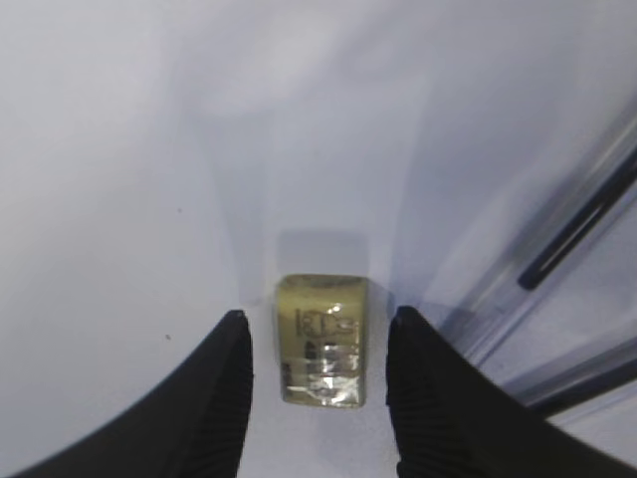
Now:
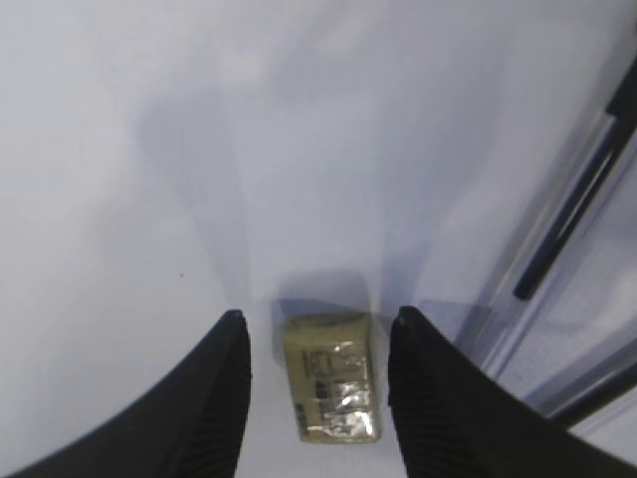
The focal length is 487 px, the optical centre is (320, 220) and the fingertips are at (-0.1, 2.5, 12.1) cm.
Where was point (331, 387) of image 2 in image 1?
[321, 349]
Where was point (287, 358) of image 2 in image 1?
[279, 315]
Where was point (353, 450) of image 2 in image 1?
[336, 414]
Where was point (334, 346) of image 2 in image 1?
[328, 307]
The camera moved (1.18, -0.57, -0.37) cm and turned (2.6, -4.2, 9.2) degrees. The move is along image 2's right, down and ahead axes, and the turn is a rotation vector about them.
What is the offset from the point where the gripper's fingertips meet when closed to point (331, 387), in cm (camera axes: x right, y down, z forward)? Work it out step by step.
Same point in image 1: (321, 349)
Lens distortion: small
Corrected for the turn = (321, 349) rotated by (-2.6, 4.2, -9.2) degrees = (380, 369)
Disparity in x = 380 - 331 = 49 px
Pixels from centre = 380 - 320 = 60 px
Depth = (focal length * move right - pixels from centre * move ahead) / disparity = (487 * 1.18 - 60 * (-0.37)) / 49 = (574.66 - (-22.2)) / 49 = 596.86 / 49 = 12.2 cm
Right of the camera = (x - centre x) * depth / focal length = (331 - 320) * 12.2 / 487 = 0.3 cm
Down from the camera = (y - centre y) * depth / focal length = (387 - 220) * 12.2 / 487 = 4.2 cm
Offset = (right, down, depth) - fingertips = (0.3, 4.2, 12.2) - (-0.1, 2.5, 12.1) = (0.4, 1.7, 0.1) cm
Between the fingers? maybe
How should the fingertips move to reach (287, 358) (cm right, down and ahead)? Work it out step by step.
Same point in image 1: (279, 315)
Lens distortion: small
Corrected for the turn = (279, 315) rotated by (-2.6, 4.2, -9.2) degrees = (332, 340)
Disparity in x = 332 - 287 = 45 px
Pixels from centre = 332 - 320 = 12 px
Depth = (focal length * move right - pixels from centre * move ahead) / disparity = (487 * 1.18 - 12 * (-0.37)) / 45 = (574.66 - (-4.44)) / 45 = 579.1 / 45 = 12.9 cm
Right of the camera = (x - centre x) * depth / focal length = (287 - 320) * 12.9 / 487 = -0.9 cm
Down from the camera = (y - centre y) * depth / focal length = (358 - 220) * 12.9 / 487 = 3.7 cm
Offset = (right, down, depth) - fingertips = (-0.9, 3.7, 12.9) - (-0.1, 2.5, 12.1) = (-0.8, 1.2, 0.8) cm
Between the fingers? maybe
